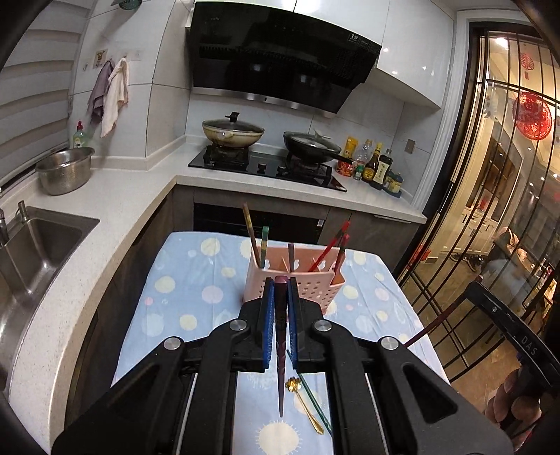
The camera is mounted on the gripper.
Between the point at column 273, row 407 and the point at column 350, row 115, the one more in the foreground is the point at column 273, row 407.
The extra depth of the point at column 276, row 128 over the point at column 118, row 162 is 582 mm.
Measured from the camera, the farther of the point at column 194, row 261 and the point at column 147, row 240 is the point at column 147, row 240.
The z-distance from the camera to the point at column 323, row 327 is 75 mm.
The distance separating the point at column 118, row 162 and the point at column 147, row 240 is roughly 416 mm.
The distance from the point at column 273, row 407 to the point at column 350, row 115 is 1529 mm.
